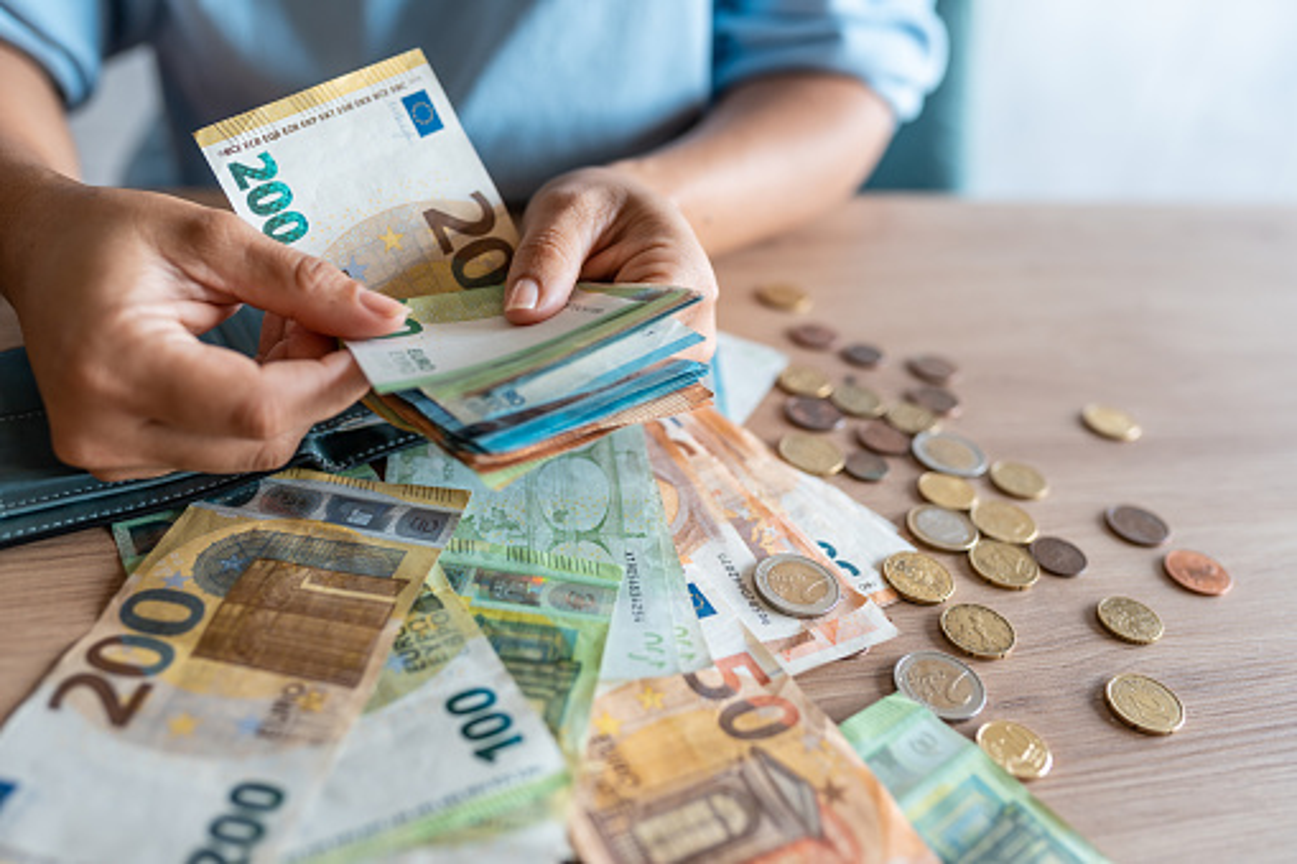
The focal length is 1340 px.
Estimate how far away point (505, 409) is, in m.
0.354
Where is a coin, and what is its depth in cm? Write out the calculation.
Location: (796, 584)
Opposite edges: (755, 574), (839, 597)
Span in the image = √((839 − 755)² + (597 − 574)²) = 87 px
Actual span ≈ 2.5 cm
Distance from the camera = focal length × actual span ÷ span in the image = 1340 × 2.5 ÷ 87 = 38.5 cm
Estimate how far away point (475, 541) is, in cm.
37.5
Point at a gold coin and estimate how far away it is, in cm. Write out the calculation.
Location: (1145, 704)
Opposite edges: (1107, 686), (1183, 722)
Span in the image = √((1183 − 1107)² + (722 − 686)²) = 84 px
Actual span ≈ 2.3 cm
Distance from the camera = focal length × actual span ÷ span in the image = 1340 × 2.3 ÷ 84 = 36.7 cm
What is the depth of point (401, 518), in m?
0.377
